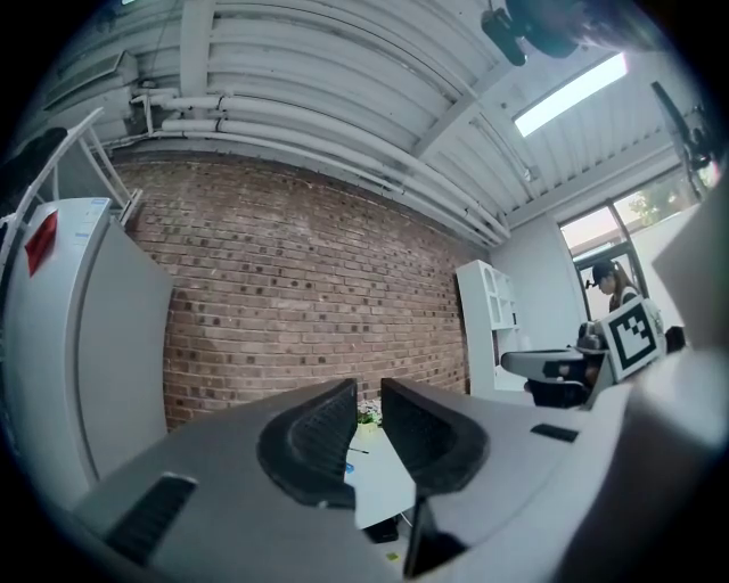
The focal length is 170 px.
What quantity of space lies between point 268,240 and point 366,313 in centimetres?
74.0

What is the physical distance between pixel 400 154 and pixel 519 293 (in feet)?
7.443

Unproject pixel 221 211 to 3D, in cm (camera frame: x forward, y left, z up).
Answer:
(78.8, 86.6, 48.2)

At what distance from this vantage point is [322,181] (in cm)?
119.7

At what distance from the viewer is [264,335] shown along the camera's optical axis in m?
0.770

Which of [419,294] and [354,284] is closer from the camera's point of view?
[354,284]

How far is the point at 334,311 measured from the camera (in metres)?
0.978

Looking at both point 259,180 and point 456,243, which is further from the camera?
point 456,243

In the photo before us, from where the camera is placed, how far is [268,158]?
3.352 feet

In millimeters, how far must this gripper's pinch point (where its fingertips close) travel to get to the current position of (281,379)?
863

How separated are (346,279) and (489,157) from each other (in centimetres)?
196.2

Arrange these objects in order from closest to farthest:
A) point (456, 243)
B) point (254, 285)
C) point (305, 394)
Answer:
point (305, 394), point (254, 285), point (456, 243)

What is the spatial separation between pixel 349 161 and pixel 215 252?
1122mm

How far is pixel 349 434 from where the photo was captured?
88 mm

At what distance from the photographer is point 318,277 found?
98.7 cm

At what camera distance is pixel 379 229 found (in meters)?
1.328

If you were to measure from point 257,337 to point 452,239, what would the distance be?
2.096 m

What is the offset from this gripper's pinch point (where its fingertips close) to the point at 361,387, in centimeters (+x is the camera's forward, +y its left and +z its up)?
(81.8, 3.5, -51.4)

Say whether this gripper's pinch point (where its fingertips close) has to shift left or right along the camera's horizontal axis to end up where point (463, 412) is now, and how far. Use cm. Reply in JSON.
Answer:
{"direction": "right", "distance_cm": 3.1}

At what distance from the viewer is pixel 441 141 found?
1059mm

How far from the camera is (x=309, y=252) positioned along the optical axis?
1000 mm

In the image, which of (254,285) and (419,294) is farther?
(419,294)

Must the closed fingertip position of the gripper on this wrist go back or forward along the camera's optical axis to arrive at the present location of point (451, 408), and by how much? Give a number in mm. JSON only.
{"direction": "back", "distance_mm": 50}

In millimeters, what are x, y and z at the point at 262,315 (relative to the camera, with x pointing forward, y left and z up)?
(789, 527, -125)

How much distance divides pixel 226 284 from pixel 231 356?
36.7cm

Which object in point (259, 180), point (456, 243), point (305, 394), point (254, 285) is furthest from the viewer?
point (456, 243)

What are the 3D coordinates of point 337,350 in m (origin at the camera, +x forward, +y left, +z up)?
(0.927, 0.160, -0.332)
